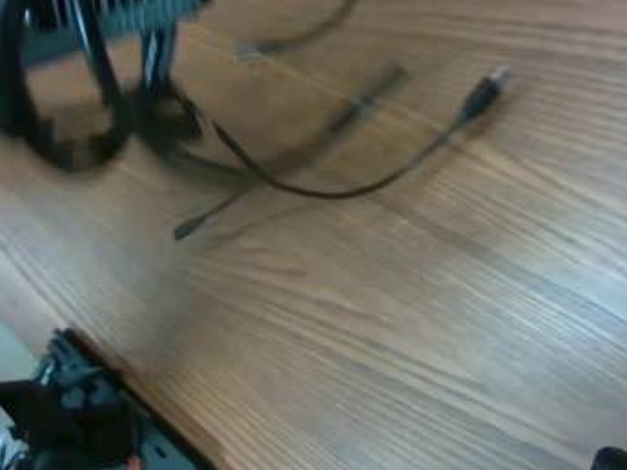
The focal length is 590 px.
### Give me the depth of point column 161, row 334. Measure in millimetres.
601 millimeters.

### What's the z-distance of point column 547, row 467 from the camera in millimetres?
411 millimeters.

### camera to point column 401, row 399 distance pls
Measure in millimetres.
469 millimeters.

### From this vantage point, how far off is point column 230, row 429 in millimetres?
544 millimeters.

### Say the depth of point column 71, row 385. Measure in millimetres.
603 millimeters.

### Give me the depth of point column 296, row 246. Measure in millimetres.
536 millimeters.

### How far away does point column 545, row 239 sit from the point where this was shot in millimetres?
435 millimeters.

